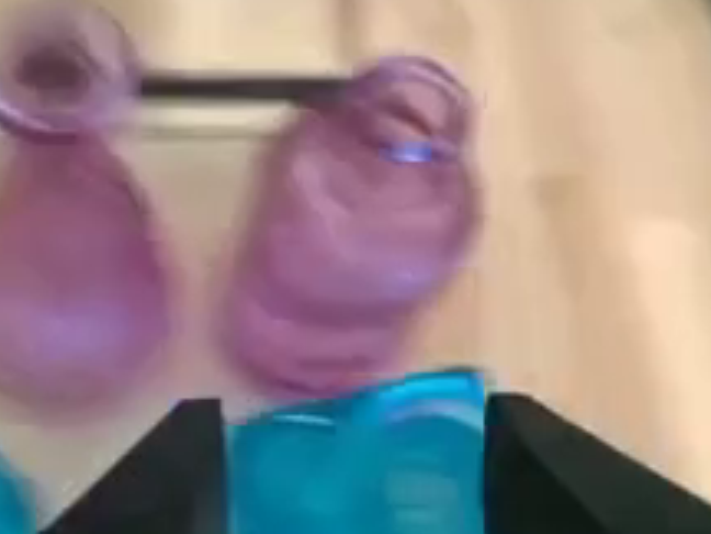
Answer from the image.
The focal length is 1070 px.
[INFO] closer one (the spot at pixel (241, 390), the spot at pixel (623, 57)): spot at pixel (241, 390)
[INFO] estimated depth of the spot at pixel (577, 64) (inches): 24.4
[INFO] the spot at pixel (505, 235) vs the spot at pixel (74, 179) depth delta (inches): 12.4
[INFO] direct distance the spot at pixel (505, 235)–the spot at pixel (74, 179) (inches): 13.6
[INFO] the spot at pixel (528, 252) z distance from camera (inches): 22.0
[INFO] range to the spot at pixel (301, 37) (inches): 23.0
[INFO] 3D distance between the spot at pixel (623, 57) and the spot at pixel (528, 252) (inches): 5.7
